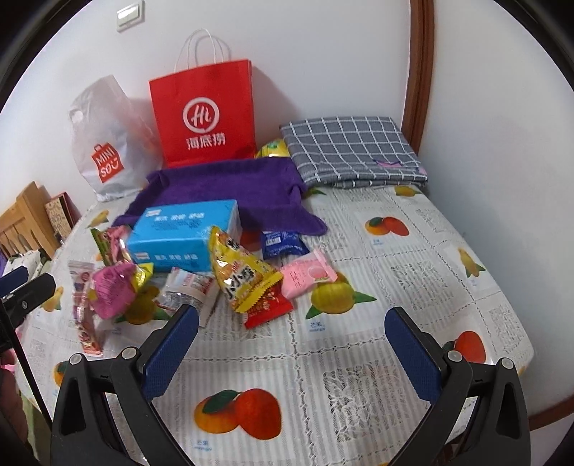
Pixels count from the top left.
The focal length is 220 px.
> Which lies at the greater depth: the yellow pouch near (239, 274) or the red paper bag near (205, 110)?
red paper bag
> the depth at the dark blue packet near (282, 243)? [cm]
29.8
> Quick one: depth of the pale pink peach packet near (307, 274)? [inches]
10.0
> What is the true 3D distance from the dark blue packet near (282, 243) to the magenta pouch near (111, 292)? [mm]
231
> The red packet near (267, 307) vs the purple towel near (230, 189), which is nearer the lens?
red packet
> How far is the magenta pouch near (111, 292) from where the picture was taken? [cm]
18.9
